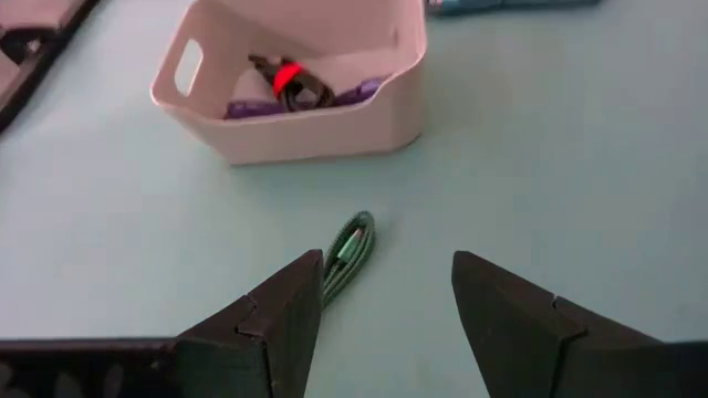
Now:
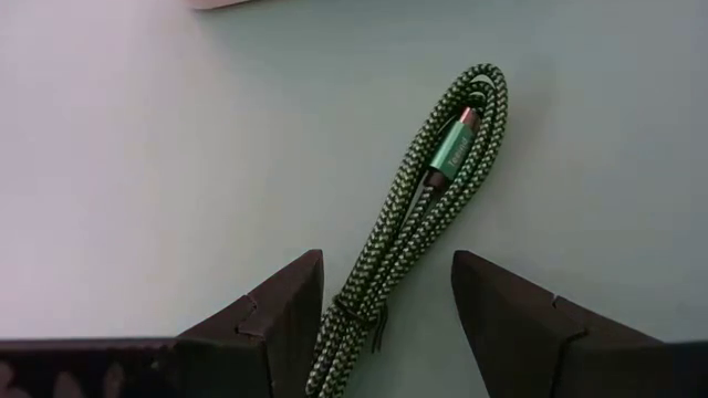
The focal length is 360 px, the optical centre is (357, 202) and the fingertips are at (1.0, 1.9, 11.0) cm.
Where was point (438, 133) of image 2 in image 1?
[342, 240]
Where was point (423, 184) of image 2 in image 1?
[332, 266]
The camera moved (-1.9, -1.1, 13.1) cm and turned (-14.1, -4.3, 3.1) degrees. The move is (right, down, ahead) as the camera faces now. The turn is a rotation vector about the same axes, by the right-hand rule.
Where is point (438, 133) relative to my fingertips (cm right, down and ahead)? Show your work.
In image 1: (342, 240)
Lens distortion: small
Without the rotation = (342, 240) rotated by (14.1, 4.3, -3.1) degrees = (369, 151)
Disparity in x = 369 - 438 = -69 px
Pixels from centre = 369 - 357 = 12 px
Depth = (focal length * move right - pixels from centre * move ahead) / disparity = (360 * (-1.9) - 12 * 13.1) / (-69) = (-684 - 157.2) / (-69) = -841.2 / (-69) = 12.2 cm
Right of the camera = (x - centre x) * depth / focal length = (438 - 357) * 12.2 / 360 = 2.7 cm
Down from the camera = (y - centre y) * depth / focal length = (133 - 202) * 12.2 / 360 = -2.3 cm
From the fingertips = (right, down, depth) - fingertips = (2.7, -2.3, 12.2) - (1.0, 1.9, 11.0) = (1.7, -4.2, 1.2) cm
Between the fingers? no
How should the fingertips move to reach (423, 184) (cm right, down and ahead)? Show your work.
In image 1: (332, 266)
Lens distortion: small
Without the rotation = (332, 266) rotated by (14.1, 4.3, -3.1) degrees = (360, 177)
Disparity in x = 360 - 423 = -63 px
Pixels from centre = 360 - 357 = 3 px
Depth = (focal length * move right - pixels from centre * move ahead) / disparity = (360 * (-1.9) - 3 * 13.1) / (-63) = (-684 - 39.3) / (-63) = -723.3 / (-63) = 11.5 cm
Right of the camera = (x - centre x) * depth / focal length = (423 - 357) * 11.5 / 360 = 2.1 cm
Down from the camera = (y - centre y) * depth / focal length = (184 - 202) * 11.5 / 360 = -0.6 cm
From the fingertips = (right, down, depth) - fingertips = (2.1, -0.6, 11.5) - (1.0, 1.9, 11.0) = (1.1, -2.5, 0.5) cm
Between the fingers? no
